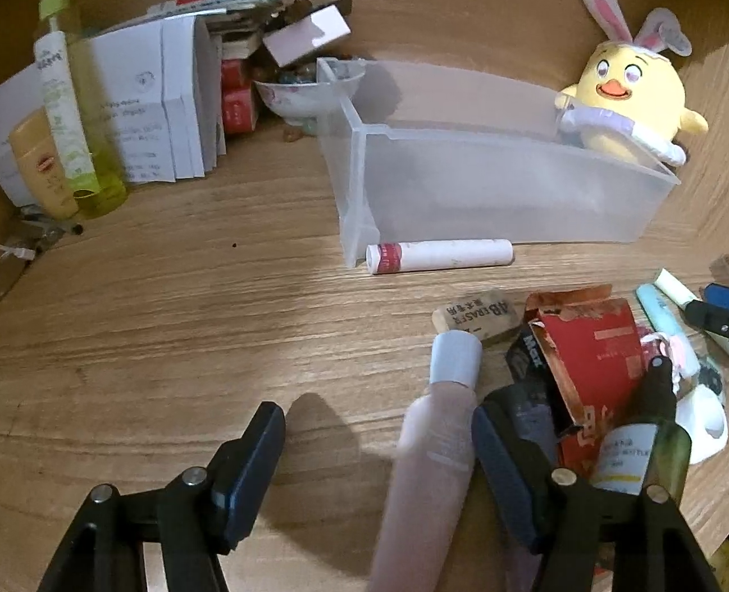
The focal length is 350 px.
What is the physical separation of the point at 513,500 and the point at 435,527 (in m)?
0.035

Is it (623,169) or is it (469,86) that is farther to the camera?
(469,86)

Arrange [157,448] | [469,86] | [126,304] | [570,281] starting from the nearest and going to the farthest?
[157,448] < [126,304] < [570,281] < [469,86]

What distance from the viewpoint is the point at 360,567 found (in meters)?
0.093

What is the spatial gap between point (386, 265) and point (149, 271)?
0.455 feet

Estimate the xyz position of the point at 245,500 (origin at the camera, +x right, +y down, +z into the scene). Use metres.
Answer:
(-0.029, 0.047, 0.067)

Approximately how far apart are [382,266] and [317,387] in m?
0.069

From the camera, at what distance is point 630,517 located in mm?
51

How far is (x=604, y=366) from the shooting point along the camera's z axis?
0.123m

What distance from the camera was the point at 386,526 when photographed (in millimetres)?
96

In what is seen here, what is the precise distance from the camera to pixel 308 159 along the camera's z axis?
26.3 cm

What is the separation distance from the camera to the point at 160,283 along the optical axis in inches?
6.73

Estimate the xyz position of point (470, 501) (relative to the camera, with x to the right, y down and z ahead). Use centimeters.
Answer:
(4.0, 7.7, 10.9)

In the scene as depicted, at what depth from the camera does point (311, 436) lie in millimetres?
125

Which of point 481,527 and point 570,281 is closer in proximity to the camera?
point 481,527

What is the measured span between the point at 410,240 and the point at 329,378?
8.7 cm

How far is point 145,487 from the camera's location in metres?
0.103
